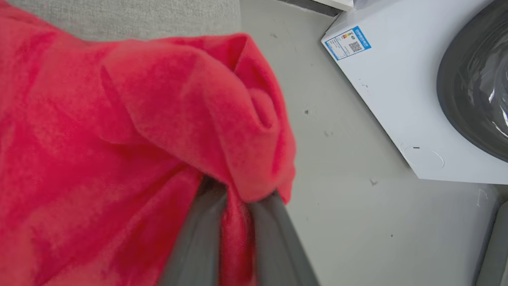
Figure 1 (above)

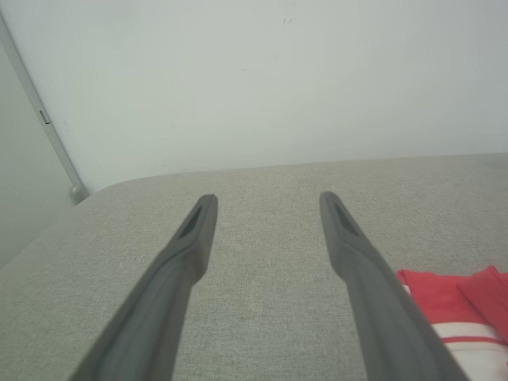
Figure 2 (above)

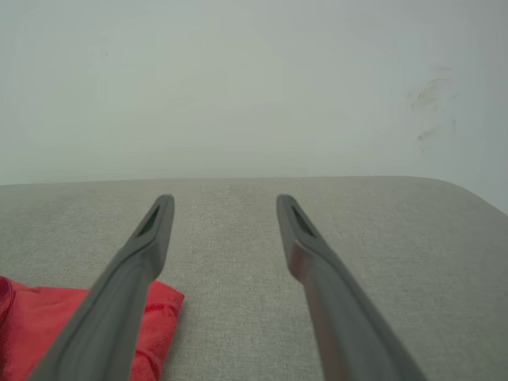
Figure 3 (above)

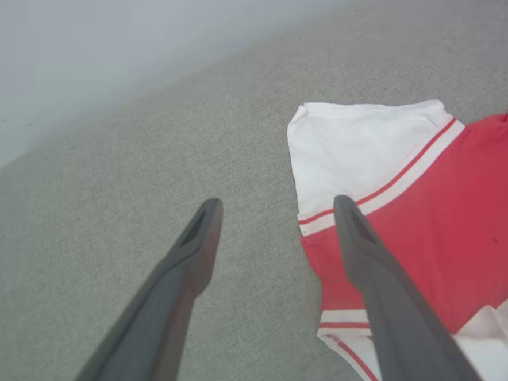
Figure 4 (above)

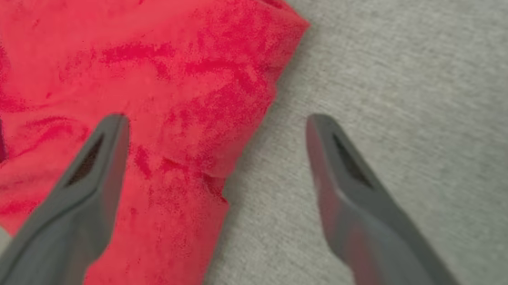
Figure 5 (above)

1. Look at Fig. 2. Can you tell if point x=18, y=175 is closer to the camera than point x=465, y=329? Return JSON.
{"result": false}
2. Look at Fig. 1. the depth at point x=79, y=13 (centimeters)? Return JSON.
{"result_cm": 14.2}
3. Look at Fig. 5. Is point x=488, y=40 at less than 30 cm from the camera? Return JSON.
{"result": true}
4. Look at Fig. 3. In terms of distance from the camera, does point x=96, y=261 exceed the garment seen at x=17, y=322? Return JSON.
{"result": true}
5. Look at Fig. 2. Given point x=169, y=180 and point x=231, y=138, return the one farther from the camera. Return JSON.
{"result": "point x=231, y=138"}
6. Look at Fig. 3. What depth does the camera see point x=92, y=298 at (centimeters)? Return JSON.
{"result_cm": 5.9}
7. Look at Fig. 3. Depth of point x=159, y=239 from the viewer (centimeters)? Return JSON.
{"result_cm": 8.2}
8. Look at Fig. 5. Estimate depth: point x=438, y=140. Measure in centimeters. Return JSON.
{"result_cm": 15.8}
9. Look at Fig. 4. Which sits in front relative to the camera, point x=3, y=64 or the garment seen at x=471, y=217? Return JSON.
{"result": "garment seen at x=471, y=217"}
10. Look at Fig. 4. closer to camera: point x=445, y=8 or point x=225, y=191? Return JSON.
{"result": "point x=225, y=191"}
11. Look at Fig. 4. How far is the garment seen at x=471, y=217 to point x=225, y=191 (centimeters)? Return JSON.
{"result_cm": 21.2}
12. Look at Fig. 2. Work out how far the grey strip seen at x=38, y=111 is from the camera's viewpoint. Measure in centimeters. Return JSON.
{"result_cm": 71.1}
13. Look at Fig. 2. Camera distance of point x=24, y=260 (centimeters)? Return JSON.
{"result_cm": 36.7}
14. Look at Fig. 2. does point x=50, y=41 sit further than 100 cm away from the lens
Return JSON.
{"result": false}
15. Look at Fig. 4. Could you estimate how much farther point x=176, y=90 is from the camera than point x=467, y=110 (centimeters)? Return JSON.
{"result_cm": 12.6}
